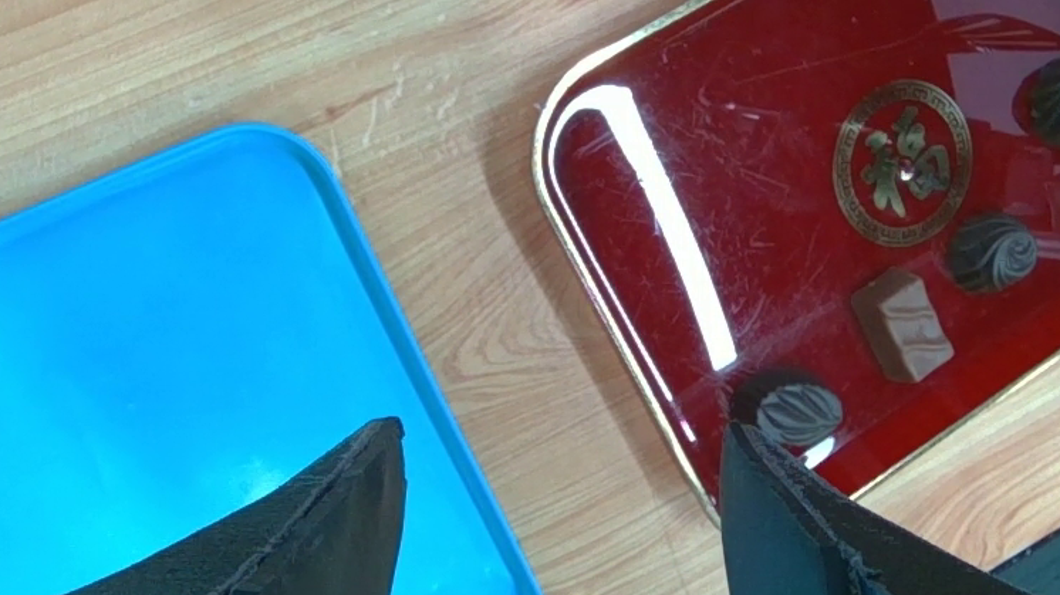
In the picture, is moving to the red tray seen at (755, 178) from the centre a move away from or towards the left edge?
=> away from
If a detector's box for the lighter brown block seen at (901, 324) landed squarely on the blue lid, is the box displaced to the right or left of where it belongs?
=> left
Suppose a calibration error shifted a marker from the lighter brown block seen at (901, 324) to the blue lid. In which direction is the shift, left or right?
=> left
